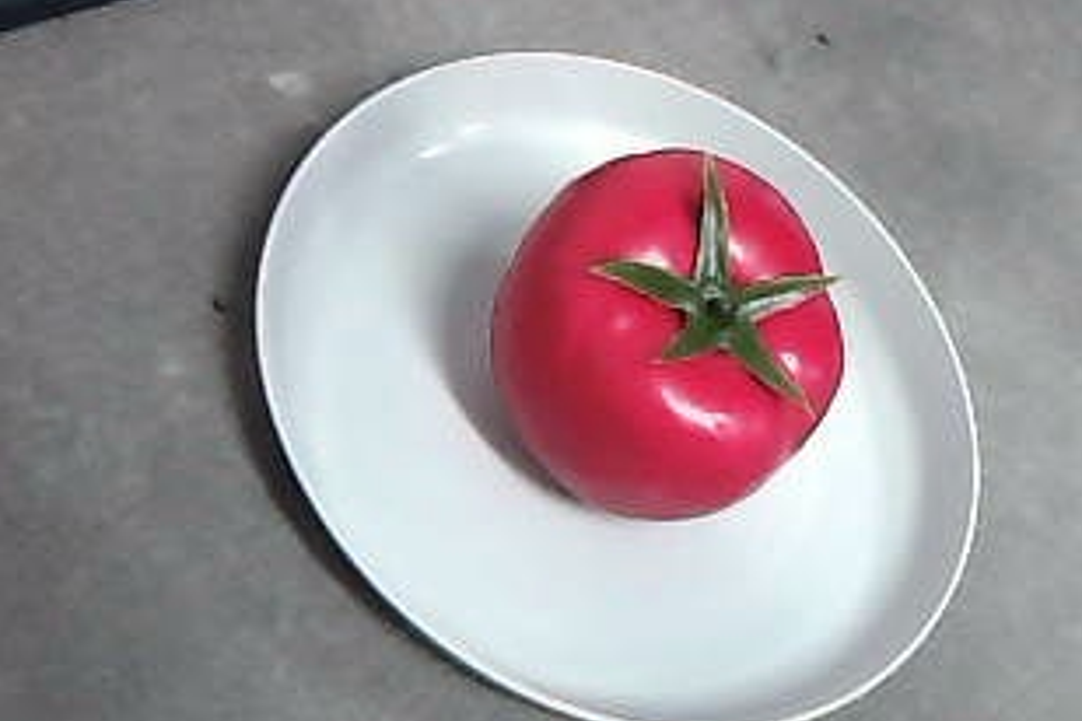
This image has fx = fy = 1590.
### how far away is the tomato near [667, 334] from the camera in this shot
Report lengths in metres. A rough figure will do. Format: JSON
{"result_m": 0.34}

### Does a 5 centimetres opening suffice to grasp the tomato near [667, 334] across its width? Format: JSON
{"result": false}

